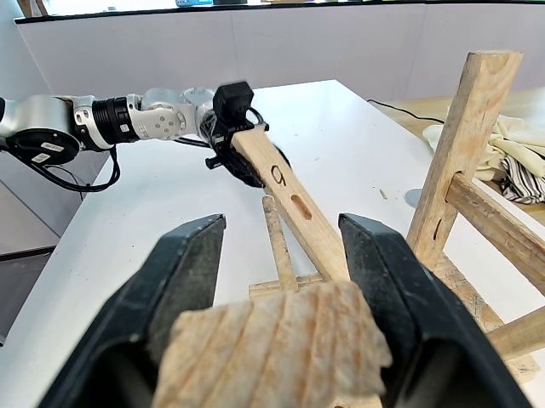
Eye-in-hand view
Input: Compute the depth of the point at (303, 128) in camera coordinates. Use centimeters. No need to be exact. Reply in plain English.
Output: The point at (303, 128) is at a depth of 67 cm.
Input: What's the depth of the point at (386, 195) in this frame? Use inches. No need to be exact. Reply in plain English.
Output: The point at (386, 195) is at a depth of 17 in.
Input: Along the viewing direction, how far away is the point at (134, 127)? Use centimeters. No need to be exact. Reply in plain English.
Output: The depth of the point at (134, 127) is 35 cm.
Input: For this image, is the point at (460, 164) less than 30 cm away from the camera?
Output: Yes.
